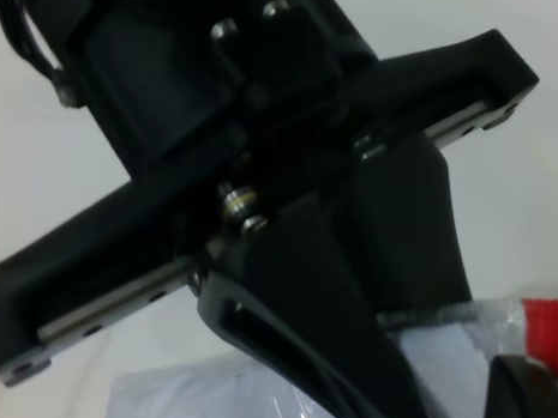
**Question:** How far off is the surface at (16, 406) from the surface at (389, 210) in m? Number only.
**Answer:** 0.259

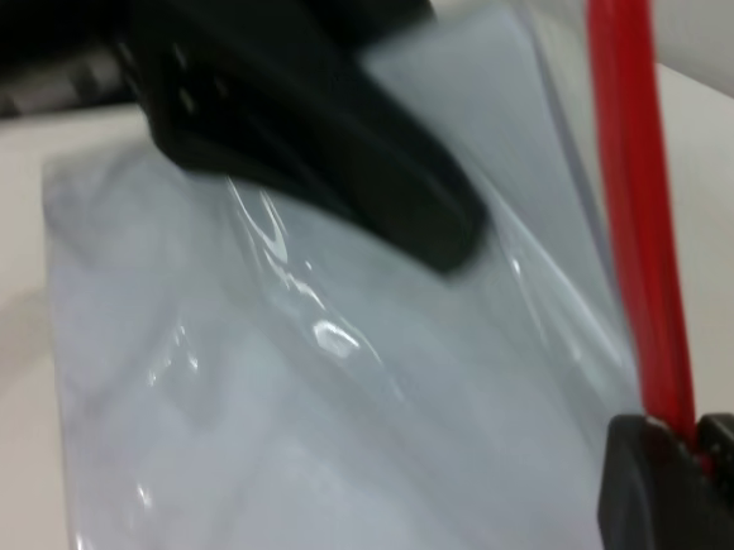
**Question:** How far off is the surface at (166, 470) from the surface at (394, 548) in m? Number only.
**Answer:** 0.098

